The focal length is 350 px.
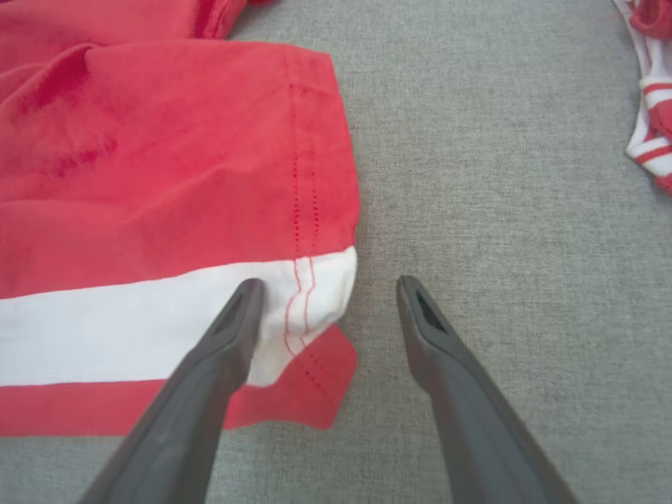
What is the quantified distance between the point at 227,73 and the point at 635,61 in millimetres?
183

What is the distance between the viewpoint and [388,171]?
147 mm

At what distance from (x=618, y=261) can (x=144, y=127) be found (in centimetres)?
20.1

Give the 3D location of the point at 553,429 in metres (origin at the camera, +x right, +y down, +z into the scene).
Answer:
(0.072, 0.058, 0.105)

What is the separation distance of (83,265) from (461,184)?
16.1 centimetres

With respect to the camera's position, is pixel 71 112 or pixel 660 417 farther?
pixel 71 112

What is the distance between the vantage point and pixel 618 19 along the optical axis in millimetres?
168

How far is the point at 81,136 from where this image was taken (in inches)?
6.33

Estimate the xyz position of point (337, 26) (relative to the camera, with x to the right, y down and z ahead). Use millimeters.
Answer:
(1, -122, 193)

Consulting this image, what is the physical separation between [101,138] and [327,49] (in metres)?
0.12

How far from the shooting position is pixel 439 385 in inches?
2.92

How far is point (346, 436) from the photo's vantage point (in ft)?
0.37

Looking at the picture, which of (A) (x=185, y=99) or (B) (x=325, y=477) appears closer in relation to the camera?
(B) (x=325, y=477)

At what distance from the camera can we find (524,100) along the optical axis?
0.15 metres

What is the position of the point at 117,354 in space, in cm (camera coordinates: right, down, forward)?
(-8.9, 4.2, 13.6)

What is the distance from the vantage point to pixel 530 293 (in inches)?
4.76

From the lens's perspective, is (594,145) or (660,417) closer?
(660,417)

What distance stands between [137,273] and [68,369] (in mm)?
52

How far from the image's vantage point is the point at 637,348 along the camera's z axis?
0.11m

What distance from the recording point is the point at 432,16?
0.610 ft

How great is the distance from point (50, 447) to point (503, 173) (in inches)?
8.61
